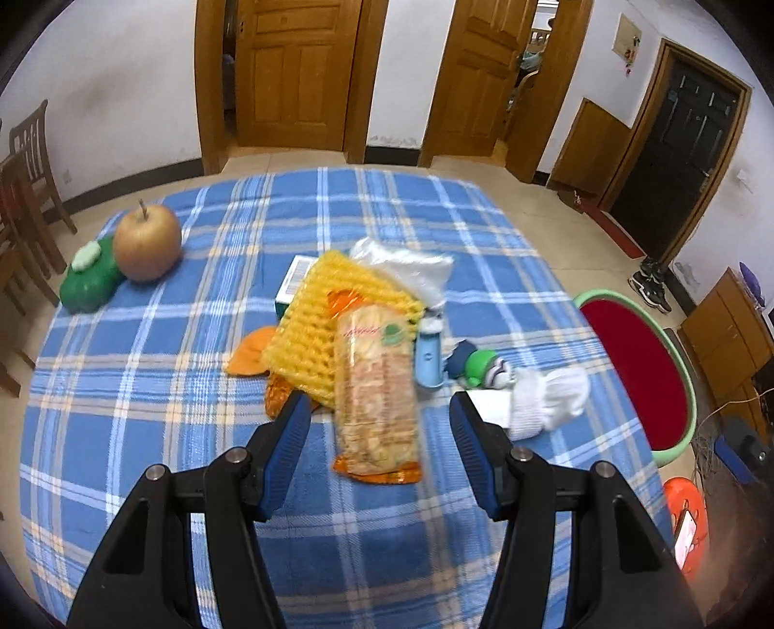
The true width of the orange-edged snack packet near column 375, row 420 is 4.1 cm.
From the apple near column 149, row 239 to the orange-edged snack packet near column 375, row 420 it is 21.7 cm.
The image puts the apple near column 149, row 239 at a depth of 17.6 cm.
